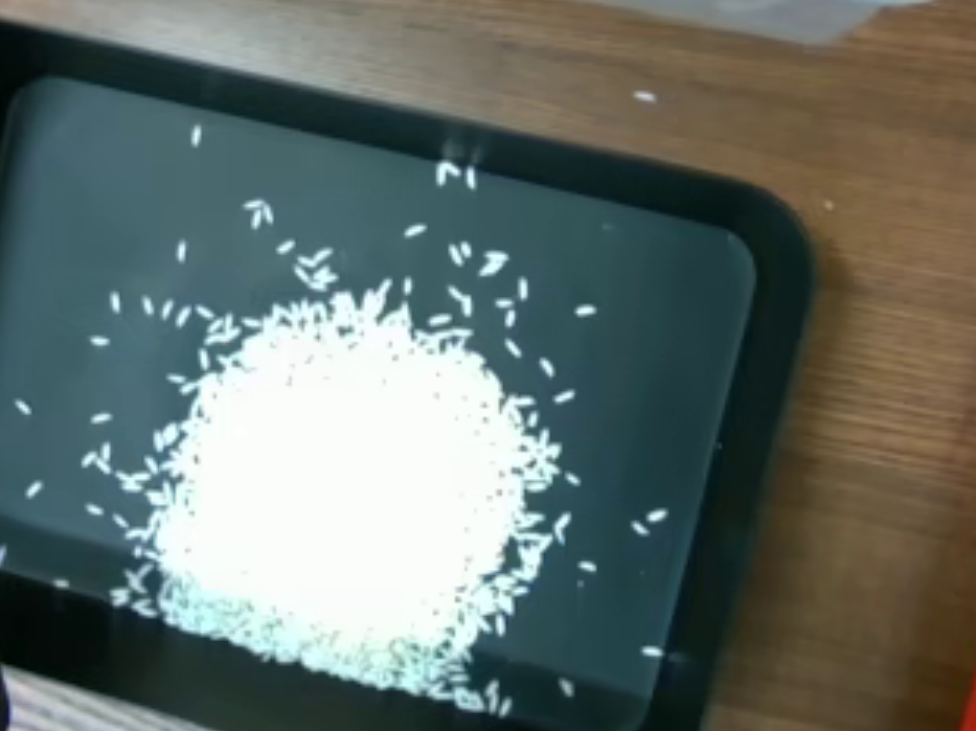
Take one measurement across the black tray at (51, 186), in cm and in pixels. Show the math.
True size ≈ 19.8 cm
Opposite edges: (227, 729), (377, 107)
Size in pixels = √((377 − 227)² + (729 − 107)²) = 640 px
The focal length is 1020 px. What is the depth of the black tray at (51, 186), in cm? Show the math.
Distance from the camera = focal length × true size ÷ size in pixels = 1020 × 19.8 ÷ 640 = 31.6 cm
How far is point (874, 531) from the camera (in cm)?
30.8
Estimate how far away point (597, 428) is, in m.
0.314
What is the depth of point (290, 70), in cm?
32.6
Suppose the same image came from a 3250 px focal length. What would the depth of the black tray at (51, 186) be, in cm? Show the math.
Distance from the camera = focal length × true size ÷ size in pixels = 3250 × 19.8 ÷ 640 = 100.5 cm
